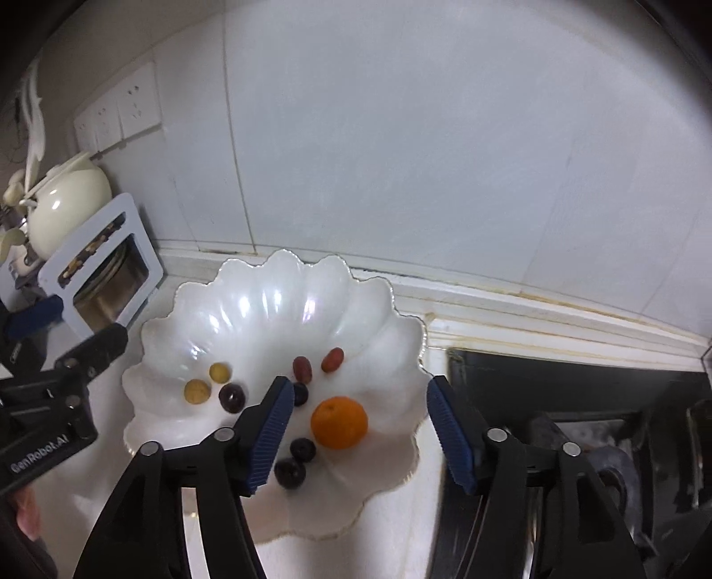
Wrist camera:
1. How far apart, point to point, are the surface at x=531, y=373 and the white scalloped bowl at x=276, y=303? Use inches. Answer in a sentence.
The real-world distance between the surface at x=531, y=373 and the white scalloped bowl at x=276, y=303 is approximately 12 inches.
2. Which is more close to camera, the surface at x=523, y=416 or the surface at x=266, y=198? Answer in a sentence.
Of the surface at x=266, y=198 and the surface at x=523, y=416, the one nearer the lens is the surface at x=523, y=416.
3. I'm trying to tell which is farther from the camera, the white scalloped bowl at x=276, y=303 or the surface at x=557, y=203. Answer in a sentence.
Between the white scalloped bowl at x=276, y=303 and the surface at x=557, y=203, the object deeper in the scene is the white scalloped bowl at x=276, y=303.
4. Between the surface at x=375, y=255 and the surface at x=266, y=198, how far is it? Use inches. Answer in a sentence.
distance from the surface at x=266, y=198 to the surface at x=375, y=255 is roughly 6 inches
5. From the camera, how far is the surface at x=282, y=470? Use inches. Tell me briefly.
The depth of the surface at x=282, y=470 is 7 inches.
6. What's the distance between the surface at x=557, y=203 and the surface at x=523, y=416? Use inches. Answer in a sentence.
Between the surface at x=557, y=203 and the surface at x=523, y=416, the distance is 9 inches.
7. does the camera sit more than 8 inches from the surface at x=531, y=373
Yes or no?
yes
